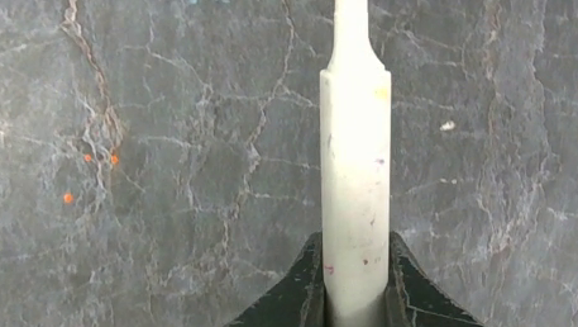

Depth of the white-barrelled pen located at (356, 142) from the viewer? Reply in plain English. 91 mm, roughly.
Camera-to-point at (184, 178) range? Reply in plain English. Around 161 mm.
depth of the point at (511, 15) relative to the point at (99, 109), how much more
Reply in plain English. 34 mm.
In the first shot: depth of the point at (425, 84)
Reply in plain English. 180 mm, roughly.
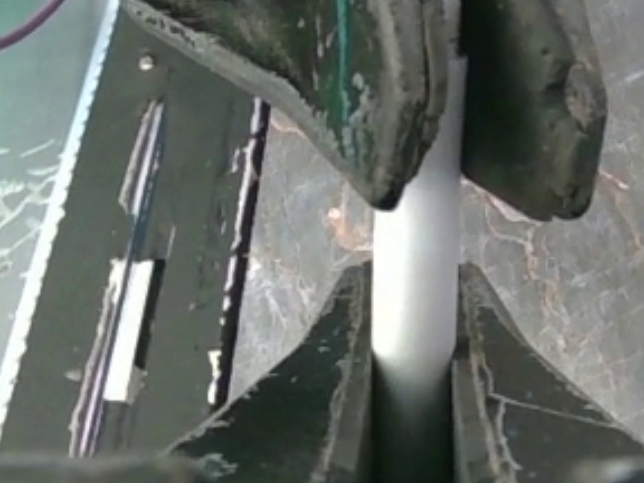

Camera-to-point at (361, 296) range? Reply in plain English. The depth is 128 mm.
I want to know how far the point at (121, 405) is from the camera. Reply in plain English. About 431 mm from the camera.
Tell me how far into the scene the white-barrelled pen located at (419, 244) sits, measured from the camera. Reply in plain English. It's about 108 mm away.
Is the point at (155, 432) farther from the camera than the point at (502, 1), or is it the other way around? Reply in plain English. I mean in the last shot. The point at (155, 432) sits farther back.
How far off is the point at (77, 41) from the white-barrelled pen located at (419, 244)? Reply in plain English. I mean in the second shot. approx 532 mm
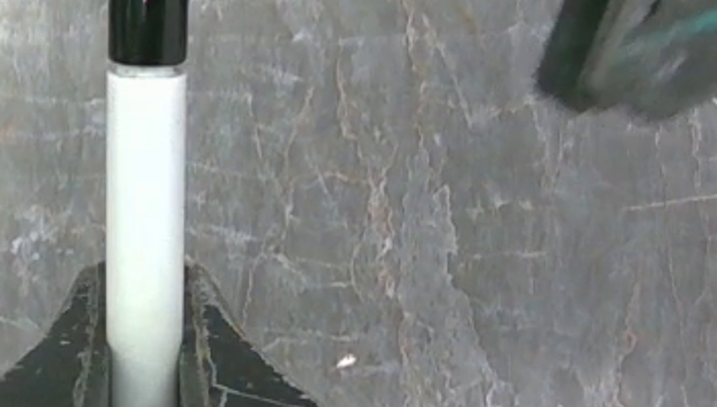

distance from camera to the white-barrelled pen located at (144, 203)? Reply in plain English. About 98 mm from the camera.
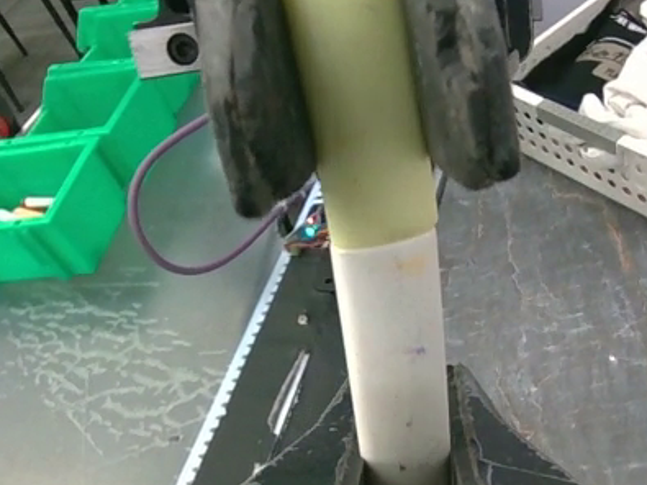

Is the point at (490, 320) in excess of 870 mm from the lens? no
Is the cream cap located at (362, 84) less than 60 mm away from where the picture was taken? no
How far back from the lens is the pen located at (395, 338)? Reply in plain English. The pen located at (395, 338) sits about 90 mm away.
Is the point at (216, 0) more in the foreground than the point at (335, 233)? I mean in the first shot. no
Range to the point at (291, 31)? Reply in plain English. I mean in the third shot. 252 mm or so.
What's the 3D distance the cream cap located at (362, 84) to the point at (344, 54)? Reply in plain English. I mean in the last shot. Roughly 4 mm in a straight line.
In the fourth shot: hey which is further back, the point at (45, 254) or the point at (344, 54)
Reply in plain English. That's the point at (45, 254).
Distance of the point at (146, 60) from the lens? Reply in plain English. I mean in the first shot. Somewhere near 153 mm.
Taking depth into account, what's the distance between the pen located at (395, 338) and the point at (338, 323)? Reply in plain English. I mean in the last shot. Straight line: 479 mm.
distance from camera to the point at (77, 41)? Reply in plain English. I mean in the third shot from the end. Estimated at 601 mm.
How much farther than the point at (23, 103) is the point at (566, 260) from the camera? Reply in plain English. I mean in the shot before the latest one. It's 81 mm deeper.
